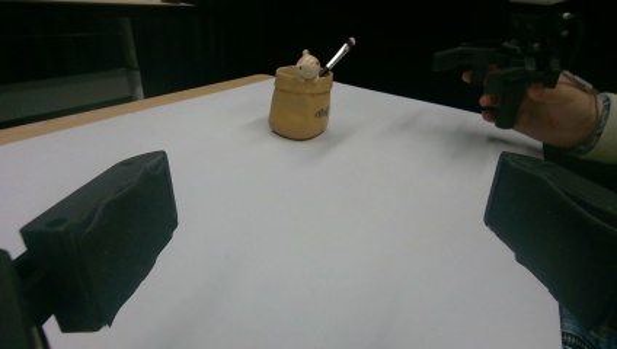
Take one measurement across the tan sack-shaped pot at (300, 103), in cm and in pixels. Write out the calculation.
Real size ≈ 7.1 cm
Edges: (296, 138), (303, 80)
Apparent size = √((303 - 296)² + (138 - 80)²) = 58 px
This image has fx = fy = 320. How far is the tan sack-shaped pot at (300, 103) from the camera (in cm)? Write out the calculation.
Distance from the camera = focal length × real size / apparent size = 320 × 7.1 / 58 = 39.2 cm
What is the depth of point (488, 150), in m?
0.43
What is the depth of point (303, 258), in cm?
22.9
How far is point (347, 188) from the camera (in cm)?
31.7
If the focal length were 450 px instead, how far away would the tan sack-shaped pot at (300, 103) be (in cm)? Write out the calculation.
Distance from the camera = focal length × real size / apparent size = 450 × 7.1 / 58 = 55.1 cm
